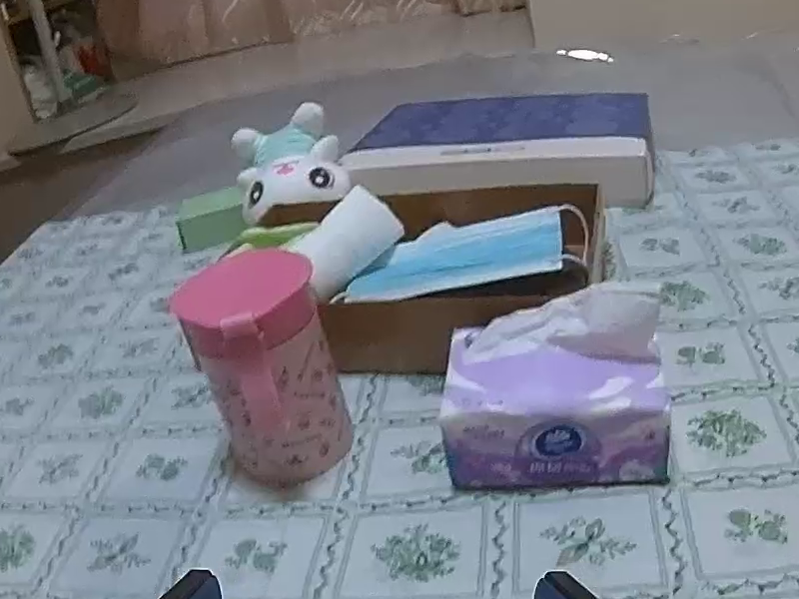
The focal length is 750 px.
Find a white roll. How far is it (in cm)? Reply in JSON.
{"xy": [355, 237], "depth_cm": 61.7}
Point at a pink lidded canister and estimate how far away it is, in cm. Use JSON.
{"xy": [271, 371], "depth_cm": 45.2}
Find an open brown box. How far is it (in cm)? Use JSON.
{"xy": [408, 325], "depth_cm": 54.9}
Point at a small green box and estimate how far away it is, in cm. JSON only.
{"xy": [209, 221], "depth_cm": 85.7}
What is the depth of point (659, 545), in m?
0.40
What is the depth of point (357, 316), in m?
0.56
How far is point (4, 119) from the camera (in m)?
1.84
